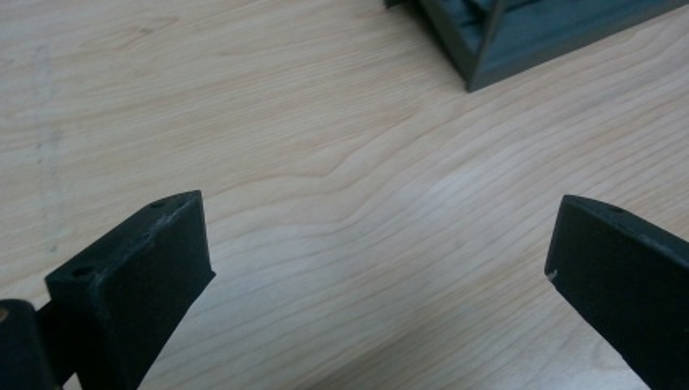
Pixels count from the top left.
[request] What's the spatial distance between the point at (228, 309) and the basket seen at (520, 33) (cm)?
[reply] 20.4cm
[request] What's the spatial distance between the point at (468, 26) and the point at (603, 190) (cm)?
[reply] 10.6cm
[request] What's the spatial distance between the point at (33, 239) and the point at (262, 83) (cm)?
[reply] 13.1cm
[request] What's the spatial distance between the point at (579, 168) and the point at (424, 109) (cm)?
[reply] 8.0cm
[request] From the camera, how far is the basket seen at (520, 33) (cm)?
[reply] 19.4cm
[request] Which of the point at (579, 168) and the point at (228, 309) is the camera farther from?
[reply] The point at (579, 168)
